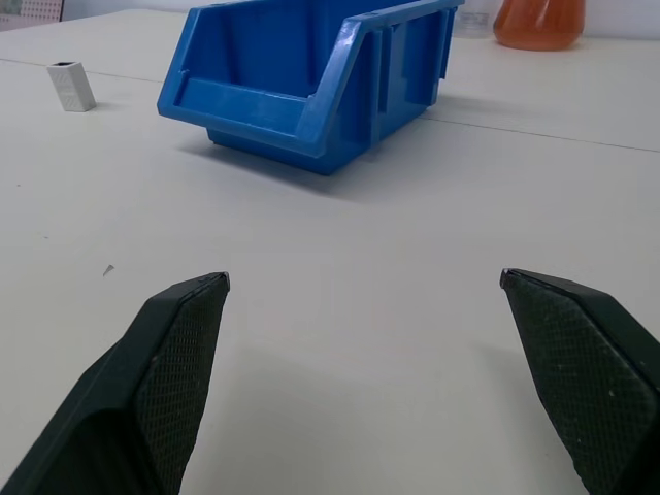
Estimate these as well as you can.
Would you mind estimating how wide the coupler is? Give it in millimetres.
25 mm
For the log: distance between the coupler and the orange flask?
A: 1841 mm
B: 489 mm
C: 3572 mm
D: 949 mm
B
